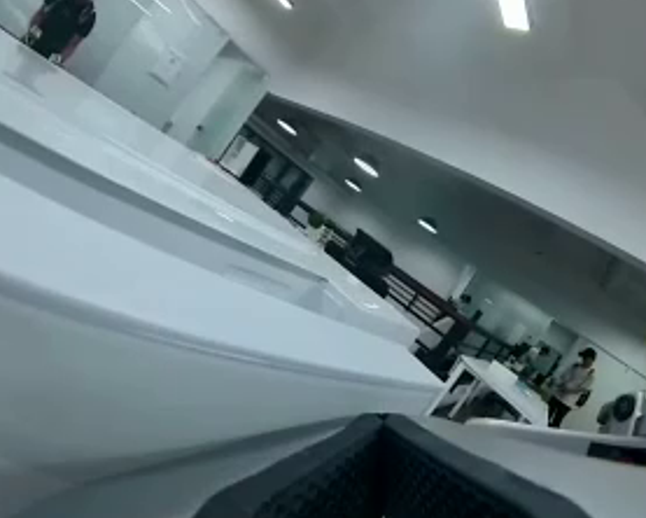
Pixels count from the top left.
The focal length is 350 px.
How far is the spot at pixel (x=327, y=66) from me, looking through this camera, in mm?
4340
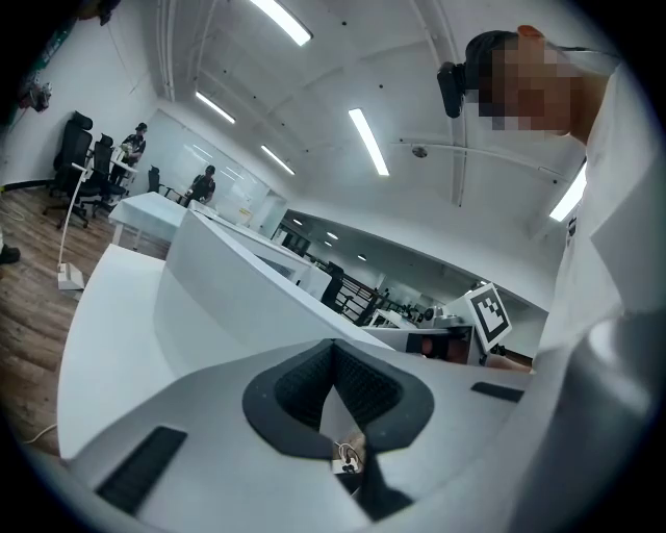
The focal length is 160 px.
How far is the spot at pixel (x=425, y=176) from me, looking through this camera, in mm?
2669
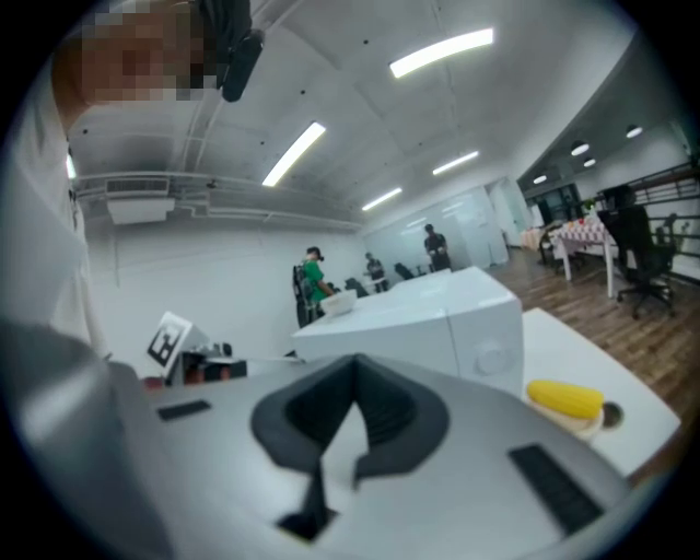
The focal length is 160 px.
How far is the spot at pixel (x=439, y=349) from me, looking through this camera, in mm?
231
